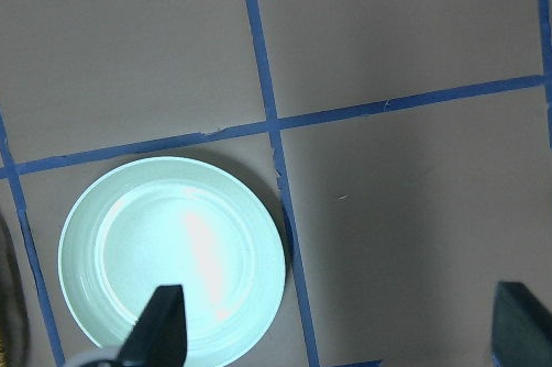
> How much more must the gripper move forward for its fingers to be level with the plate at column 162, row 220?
289 mm.
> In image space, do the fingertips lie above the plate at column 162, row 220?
No.
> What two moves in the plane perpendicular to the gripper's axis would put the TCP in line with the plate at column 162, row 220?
142 mm left, 64 mm down.
